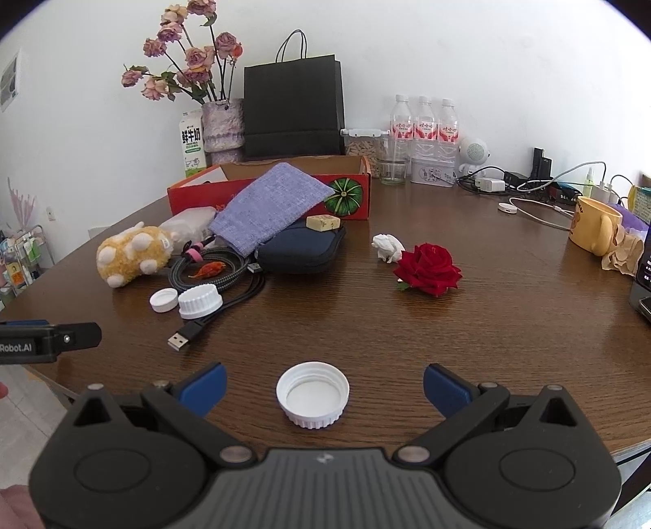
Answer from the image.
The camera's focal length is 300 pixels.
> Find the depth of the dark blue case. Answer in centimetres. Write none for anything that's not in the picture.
27.5
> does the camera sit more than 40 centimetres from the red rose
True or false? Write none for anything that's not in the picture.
false
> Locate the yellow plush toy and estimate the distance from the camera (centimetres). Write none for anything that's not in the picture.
(130, 254), 29.1 centimetres
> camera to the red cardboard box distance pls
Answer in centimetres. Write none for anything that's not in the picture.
42.9
